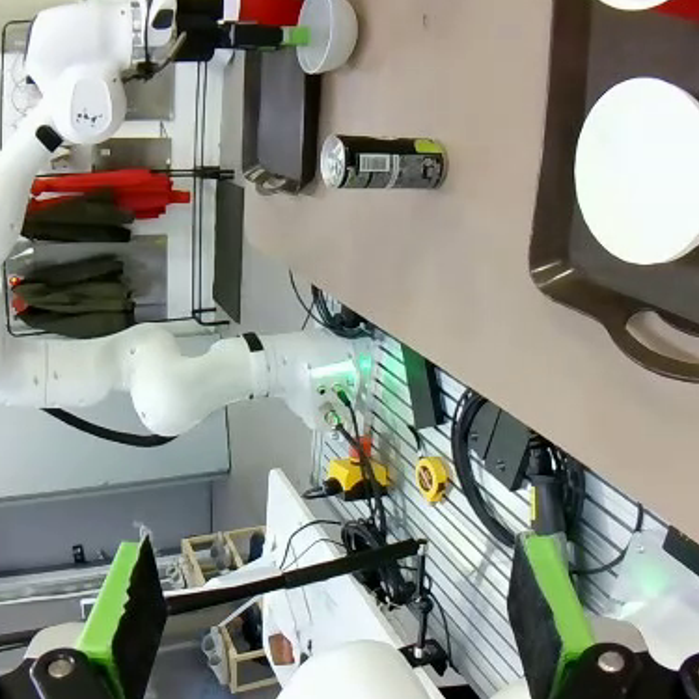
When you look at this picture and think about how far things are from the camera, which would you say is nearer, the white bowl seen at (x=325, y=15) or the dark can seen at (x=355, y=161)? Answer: the dark can
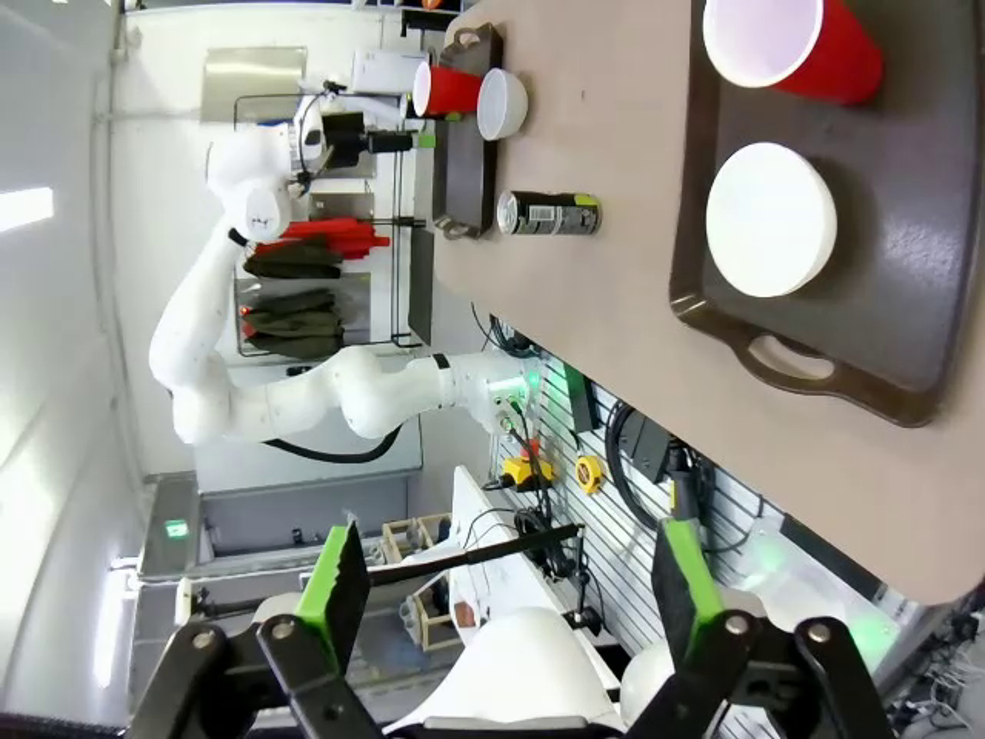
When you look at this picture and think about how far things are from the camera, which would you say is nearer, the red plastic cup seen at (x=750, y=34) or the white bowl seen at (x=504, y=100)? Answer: the red plastic cup
